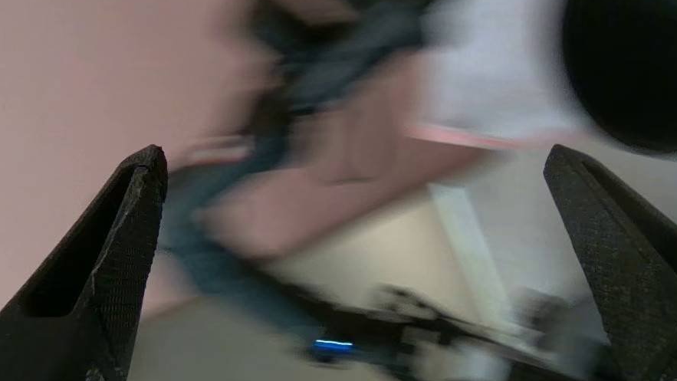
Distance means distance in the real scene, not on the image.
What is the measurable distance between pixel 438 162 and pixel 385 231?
0.283m

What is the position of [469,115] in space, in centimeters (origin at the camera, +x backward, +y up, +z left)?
(-90.0, 13.6, -23.5)

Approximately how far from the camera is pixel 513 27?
0.802 meters

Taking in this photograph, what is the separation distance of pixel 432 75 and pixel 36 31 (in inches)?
26.47

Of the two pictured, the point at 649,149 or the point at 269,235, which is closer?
the point at 649,149

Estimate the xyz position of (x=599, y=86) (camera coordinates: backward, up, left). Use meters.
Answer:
(-0.598, 0.125, -0.310)

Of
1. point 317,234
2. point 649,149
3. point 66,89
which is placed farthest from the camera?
point 317,234

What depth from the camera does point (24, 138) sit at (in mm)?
702

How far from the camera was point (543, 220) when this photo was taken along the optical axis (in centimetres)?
100.0

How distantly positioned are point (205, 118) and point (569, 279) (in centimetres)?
75.7

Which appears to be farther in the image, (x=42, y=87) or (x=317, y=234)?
(x=317, y=234)

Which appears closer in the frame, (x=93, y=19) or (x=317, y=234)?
(x=93, y=19)

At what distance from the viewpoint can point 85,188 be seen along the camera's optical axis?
29.58 inches

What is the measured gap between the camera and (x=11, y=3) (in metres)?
0.676

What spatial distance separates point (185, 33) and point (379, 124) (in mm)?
402

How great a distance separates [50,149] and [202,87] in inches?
9.73

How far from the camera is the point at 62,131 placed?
2.375 feet

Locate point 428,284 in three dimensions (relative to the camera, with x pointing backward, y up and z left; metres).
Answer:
(-1.350, -0.252, -0.239)

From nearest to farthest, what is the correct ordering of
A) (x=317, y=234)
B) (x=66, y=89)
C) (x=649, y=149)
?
(x=649, y=149) → (x=66, y=89) → (x=317, y=234)

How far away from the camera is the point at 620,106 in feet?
1.931

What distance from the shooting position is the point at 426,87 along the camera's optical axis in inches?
38.31

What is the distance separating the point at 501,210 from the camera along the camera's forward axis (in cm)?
110.0

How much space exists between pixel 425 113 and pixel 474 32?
18.2 centimetres
